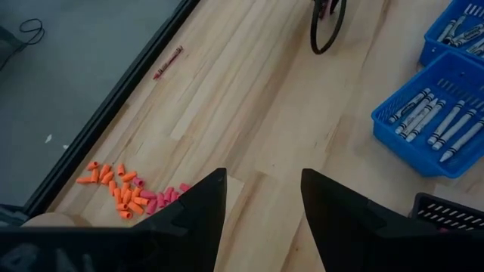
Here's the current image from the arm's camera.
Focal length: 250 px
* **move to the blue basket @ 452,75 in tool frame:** 286 mm right, then 21 mm up, then 258 mm forward
